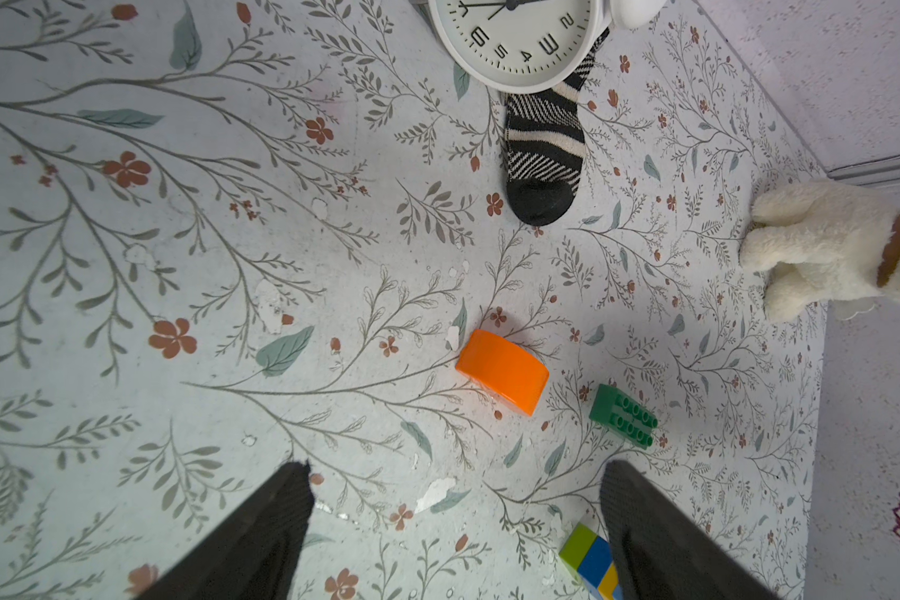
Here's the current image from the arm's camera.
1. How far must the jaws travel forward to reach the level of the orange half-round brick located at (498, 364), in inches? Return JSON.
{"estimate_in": 4.8}
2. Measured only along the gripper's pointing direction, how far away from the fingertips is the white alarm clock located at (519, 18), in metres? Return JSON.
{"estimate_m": 0.189}
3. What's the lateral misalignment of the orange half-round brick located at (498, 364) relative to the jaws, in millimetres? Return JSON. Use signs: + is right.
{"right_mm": 21}
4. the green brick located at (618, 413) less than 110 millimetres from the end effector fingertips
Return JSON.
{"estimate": false}
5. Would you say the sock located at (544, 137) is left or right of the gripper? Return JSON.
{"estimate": "right"}
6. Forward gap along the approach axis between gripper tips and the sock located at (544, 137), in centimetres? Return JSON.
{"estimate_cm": 22.7}
